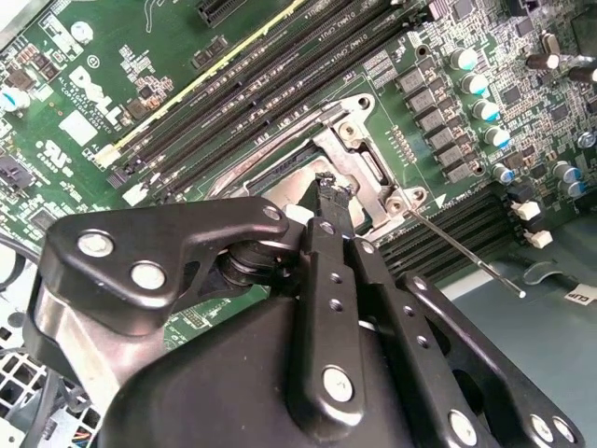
Weighing pixel 133,134 against pixel 506,393 for camera distance, the nearer is pixel 506,393.
Weighing pixel 451,296 against pixel 530,373 for camera distance, the nearer is pixel 530,373.
The photo places pixel 392,186 at a depth of 18.6 centimetres.
Pixel 543,38 appears at a camera distance of 15.8 centimetres.
The distance between the lens and pixel 148,172 is 17.5 centimetres.
